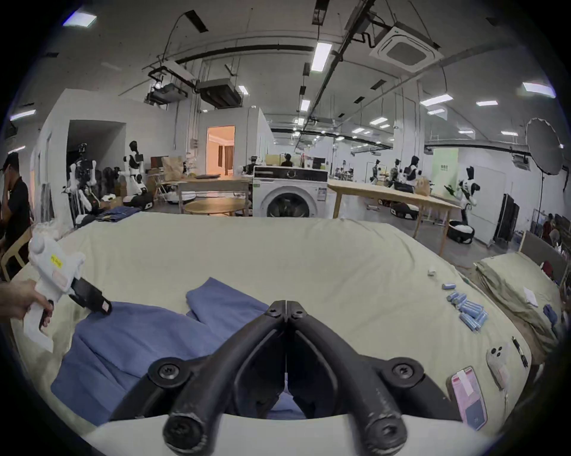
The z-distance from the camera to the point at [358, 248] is 2 feet.
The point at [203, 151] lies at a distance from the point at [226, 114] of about 5 feet.
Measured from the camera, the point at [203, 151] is 18 feet away.
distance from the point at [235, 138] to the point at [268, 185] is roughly 17 feet
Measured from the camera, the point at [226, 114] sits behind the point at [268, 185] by 12 feet.
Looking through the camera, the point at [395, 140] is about 16 feet away.
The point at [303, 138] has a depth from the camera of 23 feet.
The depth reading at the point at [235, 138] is 18 feet.
